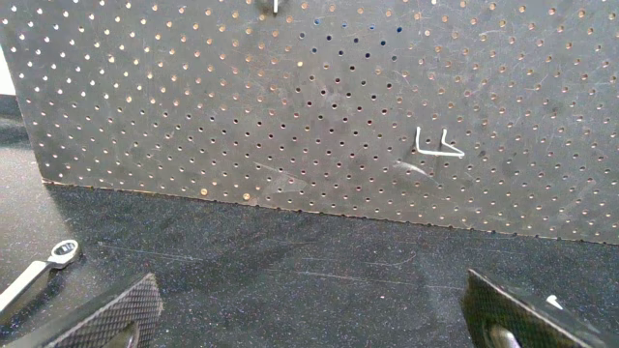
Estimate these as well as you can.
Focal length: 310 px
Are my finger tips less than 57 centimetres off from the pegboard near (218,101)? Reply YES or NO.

YES

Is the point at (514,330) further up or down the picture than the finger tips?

down

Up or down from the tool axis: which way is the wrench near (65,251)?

down

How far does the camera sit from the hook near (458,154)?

33.2 centimetres

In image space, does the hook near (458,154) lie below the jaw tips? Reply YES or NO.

NO

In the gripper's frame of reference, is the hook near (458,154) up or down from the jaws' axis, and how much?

5.4 centimetres down

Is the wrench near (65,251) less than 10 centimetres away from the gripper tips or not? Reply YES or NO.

NO

